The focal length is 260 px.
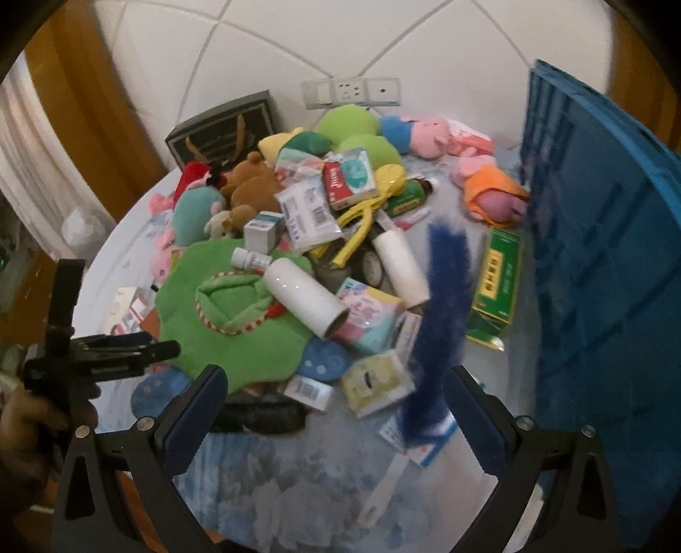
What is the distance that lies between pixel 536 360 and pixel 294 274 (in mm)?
342

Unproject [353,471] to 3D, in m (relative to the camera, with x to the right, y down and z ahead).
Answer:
(0.021, 0.209, 0.250)

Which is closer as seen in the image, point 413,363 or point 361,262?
point 413,363

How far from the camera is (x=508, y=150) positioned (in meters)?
0.547

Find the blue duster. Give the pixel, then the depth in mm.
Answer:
(443, 306), 305 mm

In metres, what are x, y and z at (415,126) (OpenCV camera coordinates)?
(0.180, -0.370, 0.491)

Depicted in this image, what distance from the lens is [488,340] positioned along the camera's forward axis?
0.873 feet

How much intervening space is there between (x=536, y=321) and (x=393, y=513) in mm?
323

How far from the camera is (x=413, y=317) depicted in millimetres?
314

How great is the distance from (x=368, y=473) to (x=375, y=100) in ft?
2.505

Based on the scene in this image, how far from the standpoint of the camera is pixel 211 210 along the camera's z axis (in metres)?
0.361

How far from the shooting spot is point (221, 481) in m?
0.253

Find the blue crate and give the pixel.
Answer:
(605, 272)

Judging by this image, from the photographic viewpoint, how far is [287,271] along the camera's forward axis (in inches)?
11.63

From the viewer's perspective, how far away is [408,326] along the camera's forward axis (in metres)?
0.309

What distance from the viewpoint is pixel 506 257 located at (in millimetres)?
309

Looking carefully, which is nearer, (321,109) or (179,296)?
(179,296)

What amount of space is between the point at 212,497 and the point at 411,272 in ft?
1.320

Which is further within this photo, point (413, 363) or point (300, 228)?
point (300, 228)
